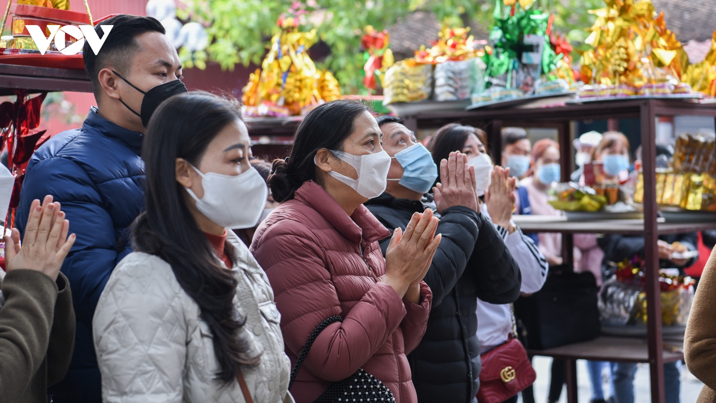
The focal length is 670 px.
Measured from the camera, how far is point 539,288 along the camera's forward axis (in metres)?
3.30

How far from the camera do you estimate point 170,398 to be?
1366 mm

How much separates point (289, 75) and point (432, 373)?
2936mm

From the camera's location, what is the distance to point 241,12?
32.2ft

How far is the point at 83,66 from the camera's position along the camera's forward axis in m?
2.15

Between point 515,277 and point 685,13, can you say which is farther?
point 685,13

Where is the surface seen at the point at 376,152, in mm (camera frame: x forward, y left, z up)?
(2217, -60, 162)

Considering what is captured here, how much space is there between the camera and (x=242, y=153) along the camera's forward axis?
1.57m

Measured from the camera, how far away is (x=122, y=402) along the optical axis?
1360 mm

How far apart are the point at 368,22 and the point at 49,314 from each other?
887 cm

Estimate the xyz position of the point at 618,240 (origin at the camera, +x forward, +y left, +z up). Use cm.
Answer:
(486, -188, -28)

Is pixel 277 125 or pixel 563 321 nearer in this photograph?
pixel 563 321

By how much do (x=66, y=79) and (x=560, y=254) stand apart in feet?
14.2

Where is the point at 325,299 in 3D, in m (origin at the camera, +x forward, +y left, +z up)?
(1.89, 0.09, -0.28)

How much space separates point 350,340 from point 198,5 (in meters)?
9.45

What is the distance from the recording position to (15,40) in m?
2.05

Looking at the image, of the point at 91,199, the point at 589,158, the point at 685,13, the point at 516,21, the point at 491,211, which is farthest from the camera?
the point at 685,13

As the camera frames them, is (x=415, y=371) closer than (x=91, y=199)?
No

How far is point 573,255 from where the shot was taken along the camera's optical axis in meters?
4.77

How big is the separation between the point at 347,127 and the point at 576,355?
217 centimetres

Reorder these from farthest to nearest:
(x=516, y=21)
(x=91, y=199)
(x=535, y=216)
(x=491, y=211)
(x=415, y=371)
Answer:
(x=535, y=216), (x=516, y=21), (x=491, y=211), (x=415, y=371), (x=91, y=199)

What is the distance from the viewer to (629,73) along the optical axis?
139 inches

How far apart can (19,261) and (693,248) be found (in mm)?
4935
